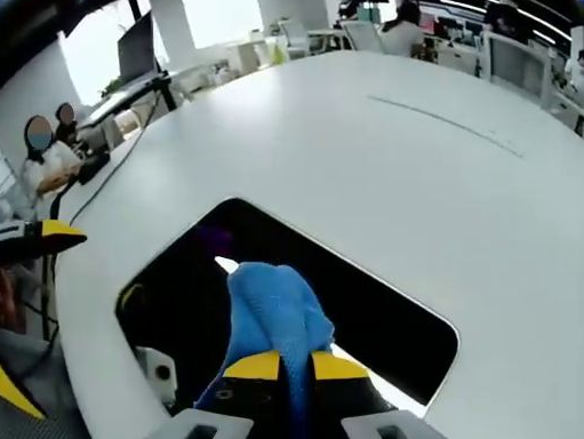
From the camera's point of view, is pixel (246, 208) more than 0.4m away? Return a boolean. false
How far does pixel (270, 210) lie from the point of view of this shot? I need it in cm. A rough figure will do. about 21cm
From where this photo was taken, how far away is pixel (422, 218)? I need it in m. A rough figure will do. about 0.18m
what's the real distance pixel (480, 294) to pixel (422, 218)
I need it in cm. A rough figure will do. about 8cm
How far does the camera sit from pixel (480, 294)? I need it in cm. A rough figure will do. about 13cm
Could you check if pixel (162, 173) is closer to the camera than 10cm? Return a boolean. false
